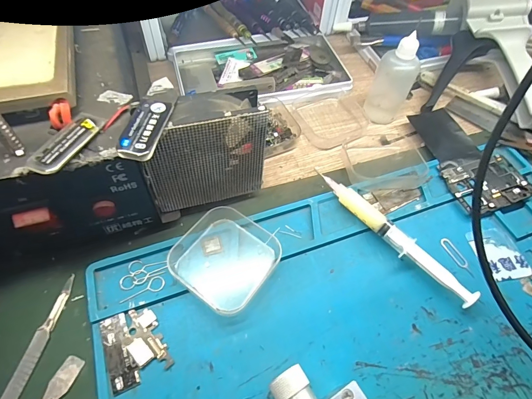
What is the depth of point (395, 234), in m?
0.236
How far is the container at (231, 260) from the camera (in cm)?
22.7
